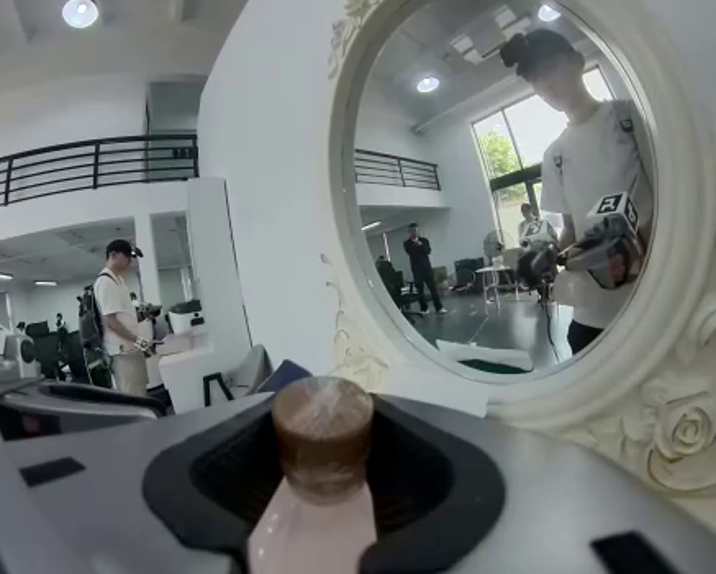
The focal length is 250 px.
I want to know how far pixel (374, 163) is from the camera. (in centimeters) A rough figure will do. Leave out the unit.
40
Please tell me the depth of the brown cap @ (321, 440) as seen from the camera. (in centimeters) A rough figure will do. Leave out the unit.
8
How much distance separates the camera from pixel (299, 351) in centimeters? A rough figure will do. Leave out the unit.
85
